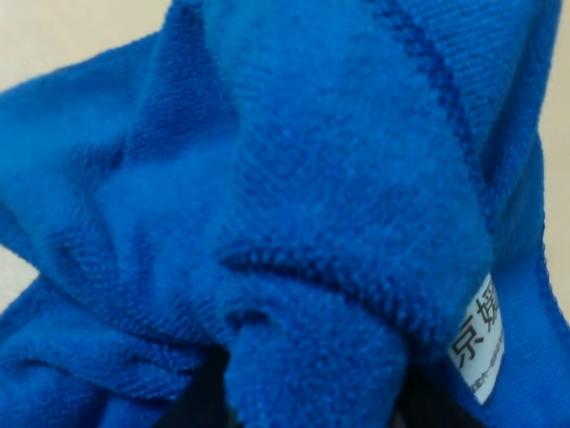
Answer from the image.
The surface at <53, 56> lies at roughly 22.7cm from the camera.
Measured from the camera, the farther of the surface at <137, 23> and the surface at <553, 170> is the surface at <137, 23>.
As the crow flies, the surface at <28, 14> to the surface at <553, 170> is 21.9cm.
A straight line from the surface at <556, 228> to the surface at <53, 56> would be 20.5cm long.
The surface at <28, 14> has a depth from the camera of 23.3cm.
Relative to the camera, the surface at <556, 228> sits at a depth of 18.1cm.
